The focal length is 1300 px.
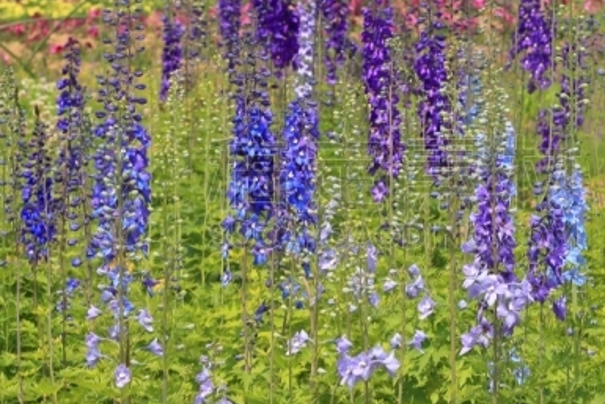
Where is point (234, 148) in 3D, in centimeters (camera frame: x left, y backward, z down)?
(27, -525, -21)

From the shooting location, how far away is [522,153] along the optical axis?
682 centimetres

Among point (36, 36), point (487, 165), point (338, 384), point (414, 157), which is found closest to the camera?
point (487, 165)

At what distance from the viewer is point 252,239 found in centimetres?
530

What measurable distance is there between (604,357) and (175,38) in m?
4.58

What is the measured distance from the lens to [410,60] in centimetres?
738

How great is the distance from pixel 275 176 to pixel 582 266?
1352 mm

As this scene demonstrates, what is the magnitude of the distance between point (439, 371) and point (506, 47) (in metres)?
5.81

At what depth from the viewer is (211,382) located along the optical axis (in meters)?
4.58

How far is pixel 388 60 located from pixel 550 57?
5.74 ft

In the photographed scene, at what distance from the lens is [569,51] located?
604cm

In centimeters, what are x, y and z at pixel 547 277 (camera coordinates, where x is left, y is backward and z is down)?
(-86, -453, 27)

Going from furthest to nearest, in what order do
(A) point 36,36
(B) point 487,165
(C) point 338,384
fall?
1. (A) point 36,36
2. (C) point 338,384
3. (B) point 487,165

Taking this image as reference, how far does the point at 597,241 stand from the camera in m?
6.81

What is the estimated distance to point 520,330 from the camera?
5.42m

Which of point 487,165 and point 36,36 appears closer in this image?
point 487,165

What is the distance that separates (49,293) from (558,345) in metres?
2.08

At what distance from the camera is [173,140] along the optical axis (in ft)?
19.3

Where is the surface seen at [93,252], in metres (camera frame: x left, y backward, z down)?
(0.88, -5.56, 0.21)

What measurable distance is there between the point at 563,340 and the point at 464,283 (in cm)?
156

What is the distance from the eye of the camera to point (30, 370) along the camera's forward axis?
588 centimetres

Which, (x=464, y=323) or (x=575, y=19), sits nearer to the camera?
(x=464, y=323)

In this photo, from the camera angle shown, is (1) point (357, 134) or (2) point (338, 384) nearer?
(2) point (338, 384)
